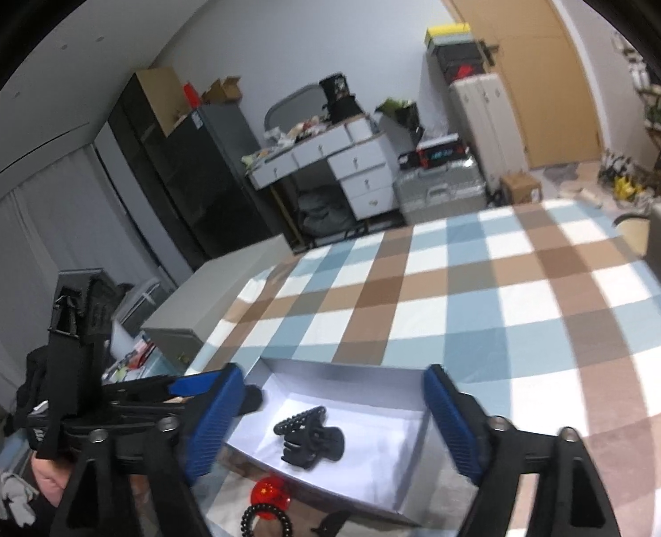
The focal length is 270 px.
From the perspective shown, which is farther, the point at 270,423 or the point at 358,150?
the point at 358,150

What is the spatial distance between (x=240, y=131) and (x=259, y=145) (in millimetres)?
232

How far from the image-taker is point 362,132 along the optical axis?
4.957 feet

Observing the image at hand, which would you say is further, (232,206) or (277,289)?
(232,206)

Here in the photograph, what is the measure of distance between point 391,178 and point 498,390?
1574mm

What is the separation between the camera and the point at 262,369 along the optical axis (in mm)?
256

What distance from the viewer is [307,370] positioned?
230 mm

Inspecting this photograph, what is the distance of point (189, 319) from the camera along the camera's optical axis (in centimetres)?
51.7

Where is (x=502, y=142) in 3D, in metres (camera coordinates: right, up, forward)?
(0.932, 0.718, 1.166)

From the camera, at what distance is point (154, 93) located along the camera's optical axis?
1.749 metres

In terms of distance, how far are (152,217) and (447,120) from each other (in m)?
2.936

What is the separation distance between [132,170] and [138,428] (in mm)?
3165

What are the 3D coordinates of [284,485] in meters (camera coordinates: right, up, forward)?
(-0.041, -0.183, 0.176)

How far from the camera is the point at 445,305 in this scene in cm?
29.3

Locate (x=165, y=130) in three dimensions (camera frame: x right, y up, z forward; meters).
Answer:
(-1.442, 1.250, 1.867)

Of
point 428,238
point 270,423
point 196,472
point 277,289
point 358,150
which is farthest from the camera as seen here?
point 358,150

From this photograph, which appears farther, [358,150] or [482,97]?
[358,150]

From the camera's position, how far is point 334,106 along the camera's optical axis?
1.487m

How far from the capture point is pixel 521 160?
3.866 ft

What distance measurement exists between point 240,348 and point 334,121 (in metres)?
1.593

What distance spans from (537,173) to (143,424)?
7.302 ft

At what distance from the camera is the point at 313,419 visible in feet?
0.654

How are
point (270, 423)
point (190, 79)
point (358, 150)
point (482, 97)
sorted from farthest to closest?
point (190, 79), point (358, 150), point (482, 97), point (270, 423)
